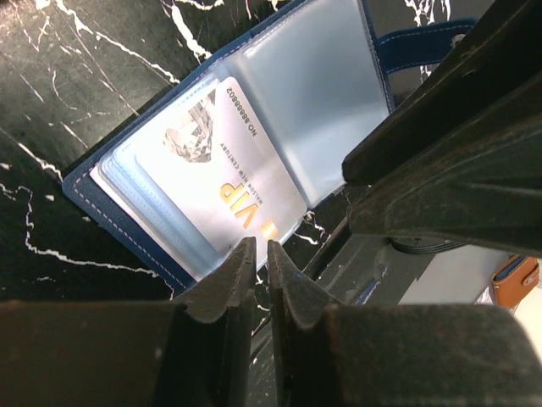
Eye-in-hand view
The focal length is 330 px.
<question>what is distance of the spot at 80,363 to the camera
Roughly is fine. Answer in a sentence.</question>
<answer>The spot at 80,363 has a depth from the camera of 0.03m.</answer>
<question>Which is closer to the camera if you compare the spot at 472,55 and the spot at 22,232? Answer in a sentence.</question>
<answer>Between the spot at 22,232 and the spot at 472,55, the nearer to the camera turns out to be the spot at 472,55.</answer>
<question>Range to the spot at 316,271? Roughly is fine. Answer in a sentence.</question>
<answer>The camera's distance to the spot at 316,271 comes out to 0.24m.</answer>
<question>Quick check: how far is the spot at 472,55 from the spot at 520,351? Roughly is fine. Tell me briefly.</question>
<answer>Straight-line distance, the spot at 472,55 to the spot at 520,351: 0.10m.</answer>
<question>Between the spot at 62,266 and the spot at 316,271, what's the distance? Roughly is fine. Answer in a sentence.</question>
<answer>Between the spot at 62,266 and the spot at 316,271, the distance is 0.16m.</answer>
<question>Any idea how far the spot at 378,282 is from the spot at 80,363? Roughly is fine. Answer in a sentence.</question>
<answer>The distance separating the spot at 378,282 and the spot at 80,363 is roughly 0.29m.</answer>
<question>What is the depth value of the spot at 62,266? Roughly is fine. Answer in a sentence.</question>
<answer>Along the camera's viewing axis, the spot at 62,266 is 0.13m out.</answer>
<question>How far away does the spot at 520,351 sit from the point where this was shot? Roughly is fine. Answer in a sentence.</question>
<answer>The camera sees the spot at 520,351 at a depth of 0.03m.</answer>
